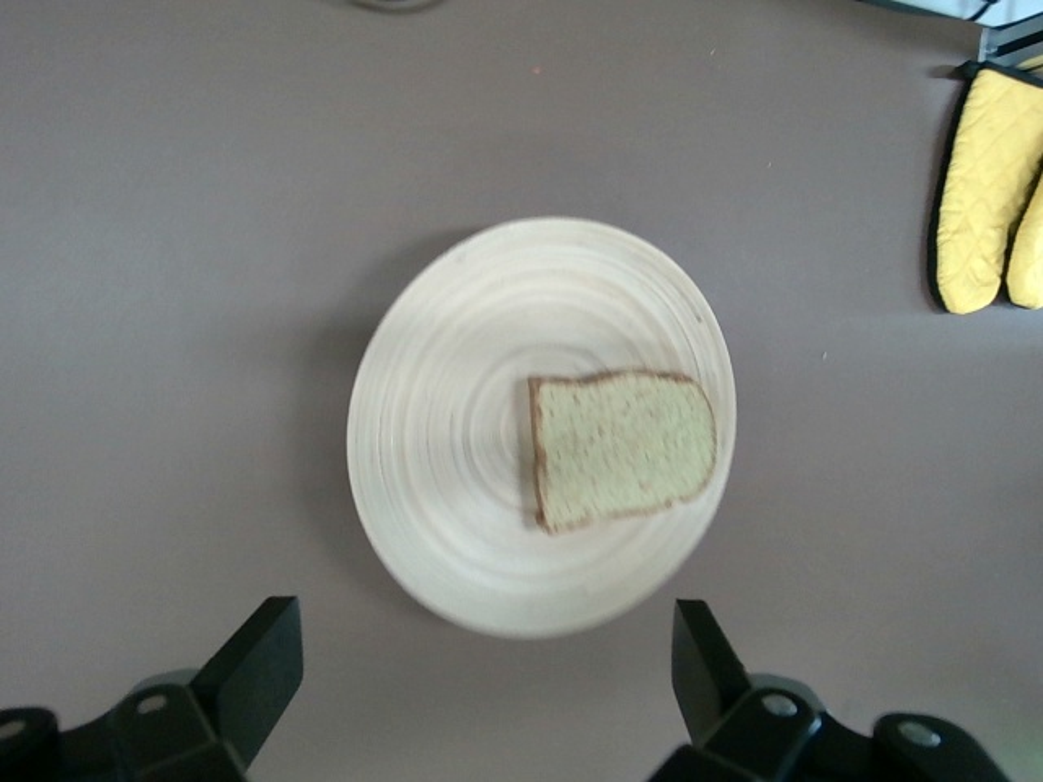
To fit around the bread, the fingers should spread 14 centimetres.
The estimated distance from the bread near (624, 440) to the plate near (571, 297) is 12 centimetres.
